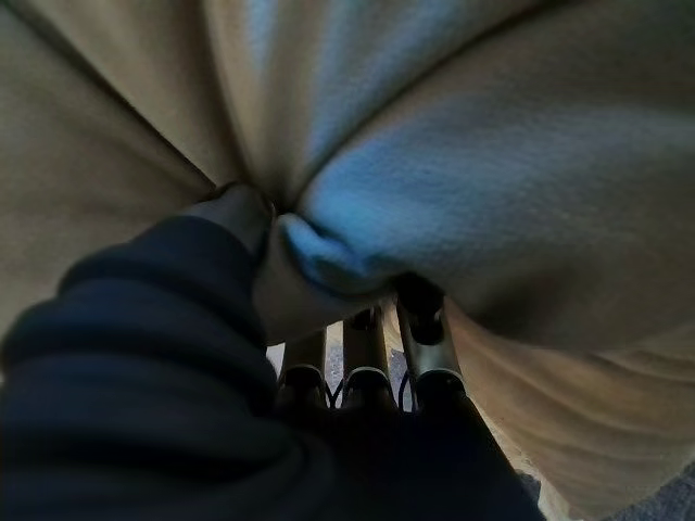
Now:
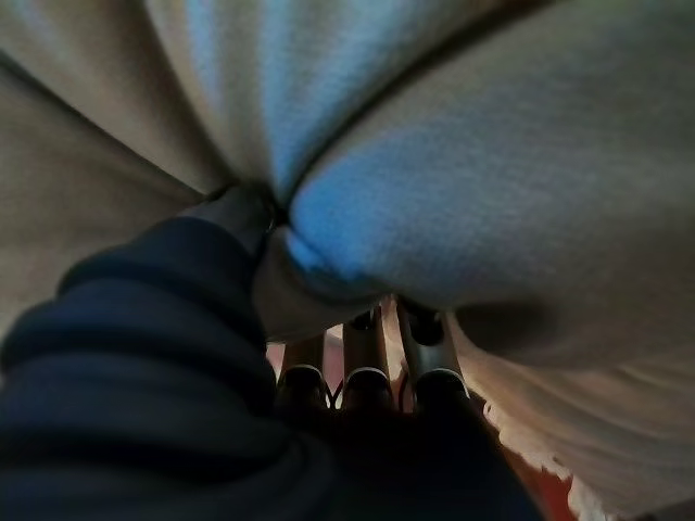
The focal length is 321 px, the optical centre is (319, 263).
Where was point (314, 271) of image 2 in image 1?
moved
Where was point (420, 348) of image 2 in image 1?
on the gripper
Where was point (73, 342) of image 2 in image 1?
on the gripper
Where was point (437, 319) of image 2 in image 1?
on the gripper
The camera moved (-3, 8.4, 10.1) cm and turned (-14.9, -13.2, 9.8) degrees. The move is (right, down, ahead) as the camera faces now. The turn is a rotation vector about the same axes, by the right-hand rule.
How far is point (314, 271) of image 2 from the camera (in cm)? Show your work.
Match in image 1: it moved, so can't triangulate
Depth ≈ 8.4 cm
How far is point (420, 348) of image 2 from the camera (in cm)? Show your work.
Match in image 1: it moves with the camera, so can't triangulate
Depth ≈ 9.7 cm
